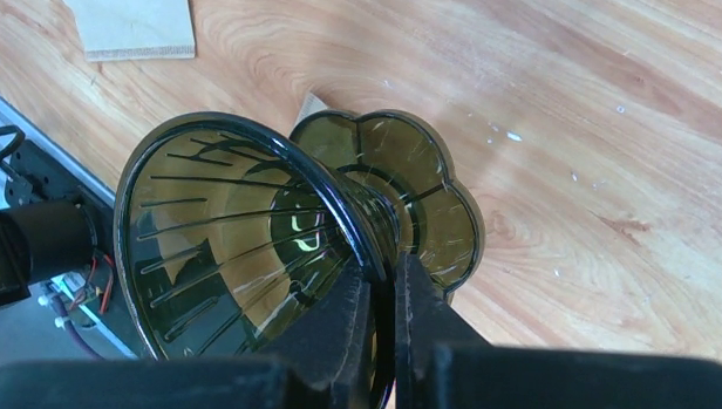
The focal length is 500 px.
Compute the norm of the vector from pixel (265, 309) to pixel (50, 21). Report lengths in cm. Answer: Around 36.9 centimetres.
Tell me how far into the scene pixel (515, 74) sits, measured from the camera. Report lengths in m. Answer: About 0.261 metres.
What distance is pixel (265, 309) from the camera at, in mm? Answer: Pixel (265, 309) sits about 188 millimetres away.
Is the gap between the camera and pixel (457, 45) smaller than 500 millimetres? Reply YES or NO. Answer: YES
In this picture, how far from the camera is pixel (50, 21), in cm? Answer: I'd say 41.8 centimetres.
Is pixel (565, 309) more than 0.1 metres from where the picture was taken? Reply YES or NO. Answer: YES
